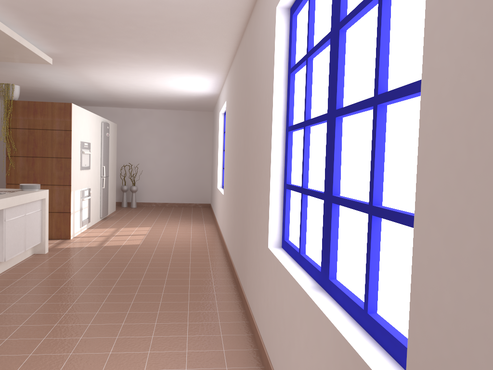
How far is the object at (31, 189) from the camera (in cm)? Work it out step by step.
Opposite edges: (20, 189), (39, 189)
Actual span: about 22.7 cm
Span in pixels = 39 - 20 = 19 px
Focal length: about 430 px
Depth = focal length * actual span / span in pixels = 430 * 22.7 / 19 = 513.7 cm
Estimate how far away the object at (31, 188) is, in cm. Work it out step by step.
Opposite edges: (19, 188), (40, 188)
Actual span: about 24.9 cm
Span in pixels = 40 - 19 = 21 px
Depth = focal length * actual span / span in pixels = 430 * 24.9 / 21 = 509.9 cm
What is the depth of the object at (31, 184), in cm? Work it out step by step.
Opposite edges: (19, 184), (40, 184)
Actual span: about 24.9 cm
Span in pixels = 40 - 19 = 21 px
Depth = focal length * actual span / span in pixels = 430 * 24.9 / 21 = 509.9 cm
